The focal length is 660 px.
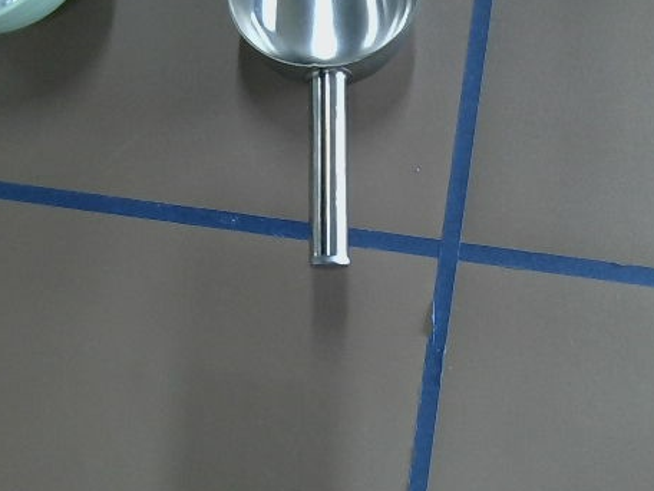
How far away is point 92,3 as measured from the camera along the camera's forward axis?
38.1 centimetres

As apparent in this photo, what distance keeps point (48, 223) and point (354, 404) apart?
197mm

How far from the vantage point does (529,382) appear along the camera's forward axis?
0.34 m

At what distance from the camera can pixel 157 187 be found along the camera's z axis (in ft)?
1.22

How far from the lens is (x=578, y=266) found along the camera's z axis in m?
0.34

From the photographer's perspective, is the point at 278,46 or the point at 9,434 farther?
the point at 9,434

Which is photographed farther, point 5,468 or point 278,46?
point 5,468

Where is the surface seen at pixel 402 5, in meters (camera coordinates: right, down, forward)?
(0.038, -0.122, 0.334)

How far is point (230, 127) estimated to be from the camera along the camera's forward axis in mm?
369

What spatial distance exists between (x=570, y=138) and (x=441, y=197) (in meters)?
0.08

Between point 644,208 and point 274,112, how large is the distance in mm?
205

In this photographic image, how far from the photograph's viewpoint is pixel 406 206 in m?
0.36

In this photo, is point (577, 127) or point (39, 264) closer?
point (577, 127)

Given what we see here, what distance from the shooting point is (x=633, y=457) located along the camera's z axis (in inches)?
13.24

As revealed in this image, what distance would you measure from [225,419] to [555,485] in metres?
0.18

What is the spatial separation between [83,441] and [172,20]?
23.7 cm

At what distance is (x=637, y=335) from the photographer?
340 mm

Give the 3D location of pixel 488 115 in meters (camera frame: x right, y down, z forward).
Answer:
(0.087, -0.070, 0.355)

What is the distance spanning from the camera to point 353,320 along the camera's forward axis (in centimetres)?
35.5

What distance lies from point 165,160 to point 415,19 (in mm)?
158

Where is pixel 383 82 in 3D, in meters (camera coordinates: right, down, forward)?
(0.031, -0.089, 0.363)
